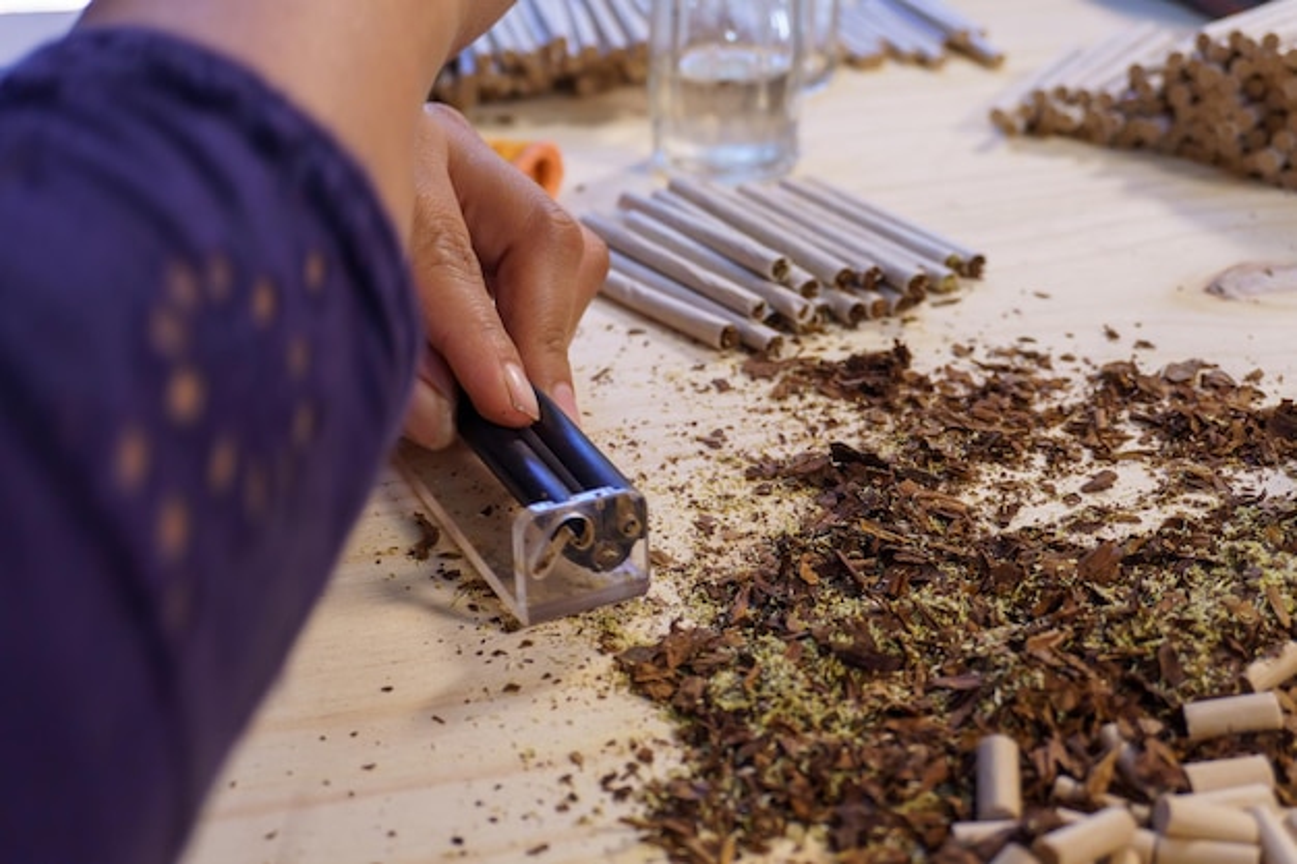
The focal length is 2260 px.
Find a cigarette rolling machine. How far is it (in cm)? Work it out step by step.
Pixel: (537, 512)
Edges: (407, 446), (647, 589)
Size in the image = sqrt((647 - 407)^2 + (589 - 446)^2) = 279 px
Physical size ≈ 5.8 cm
Distance from the camera = focal length * physical size / size in the image = 2260 * 5.8 / 279 = 47.0 cm
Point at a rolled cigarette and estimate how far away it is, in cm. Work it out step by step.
Pixel: (891, 226)
Edges: (784, 181), (983, 266)
Size in the image = sqrt((983 - 784)^2 + (266 - 181)^2) = 216 px
Physical size ≈ 6.0 cm
Distance from the camera = focal length * physical size / size in the image = 2260 * 6.0 / 216 = 62.8 cm
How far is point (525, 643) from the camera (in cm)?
46.3
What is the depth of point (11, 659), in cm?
28.8
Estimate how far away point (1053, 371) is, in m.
0.557
